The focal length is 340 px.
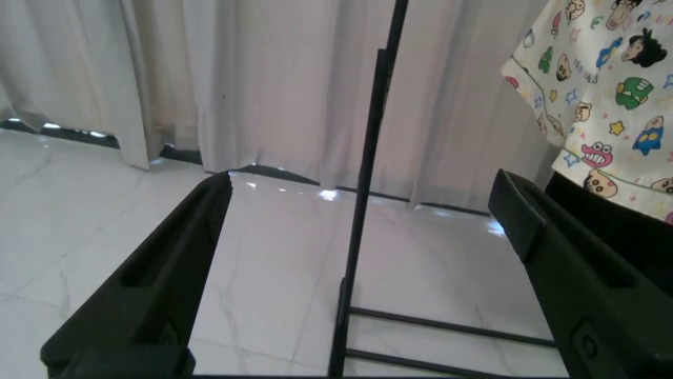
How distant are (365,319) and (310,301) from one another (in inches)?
6.91

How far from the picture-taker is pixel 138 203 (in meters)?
1.367

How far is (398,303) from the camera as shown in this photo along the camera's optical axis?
109.1 centimetres

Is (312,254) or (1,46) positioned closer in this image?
(312,254)

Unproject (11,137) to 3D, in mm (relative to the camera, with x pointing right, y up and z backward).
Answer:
(-1633, 278, -1686)

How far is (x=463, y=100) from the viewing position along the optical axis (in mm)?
1394

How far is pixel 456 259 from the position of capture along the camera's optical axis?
1.312 metres

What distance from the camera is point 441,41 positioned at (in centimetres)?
128.4

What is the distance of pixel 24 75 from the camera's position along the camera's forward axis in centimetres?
158.0

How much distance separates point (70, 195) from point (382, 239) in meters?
1.267

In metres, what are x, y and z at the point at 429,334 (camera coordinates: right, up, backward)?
(0.275, -0.414, -0.995)

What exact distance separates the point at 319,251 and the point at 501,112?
0.929 m

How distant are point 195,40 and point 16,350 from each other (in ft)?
3.730

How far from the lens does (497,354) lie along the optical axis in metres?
0.964

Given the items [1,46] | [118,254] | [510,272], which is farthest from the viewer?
[1,46]

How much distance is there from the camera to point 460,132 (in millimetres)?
1467

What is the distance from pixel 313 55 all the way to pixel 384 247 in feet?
2.668

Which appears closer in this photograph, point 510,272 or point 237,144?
point 510,272

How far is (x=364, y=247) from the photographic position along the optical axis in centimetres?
130.4

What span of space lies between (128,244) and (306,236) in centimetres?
62.2

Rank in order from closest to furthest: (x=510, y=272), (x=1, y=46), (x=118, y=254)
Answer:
(x=118, y=254), (x=510, y=272), (x=1, y=46)

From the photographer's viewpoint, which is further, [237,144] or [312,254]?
[237,144]

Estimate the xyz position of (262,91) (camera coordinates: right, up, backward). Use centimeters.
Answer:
(-32.1, 44.4, -149.3)
